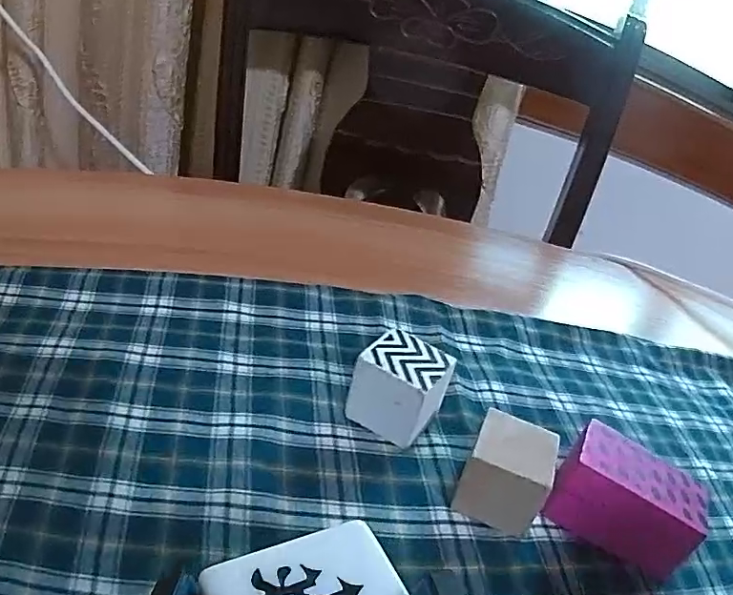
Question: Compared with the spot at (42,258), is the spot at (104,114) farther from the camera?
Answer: yes

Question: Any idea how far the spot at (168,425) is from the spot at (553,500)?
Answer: ~14.8 cm

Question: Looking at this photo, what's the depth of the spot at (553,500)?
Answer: ~20.5 cm

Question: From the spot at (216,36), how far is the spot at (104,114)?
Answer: ~16.7 cm

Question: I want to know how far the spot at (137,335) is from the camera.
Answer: ~24.8 cm

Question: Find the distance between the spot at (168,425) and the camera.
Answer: ~20.6 cm

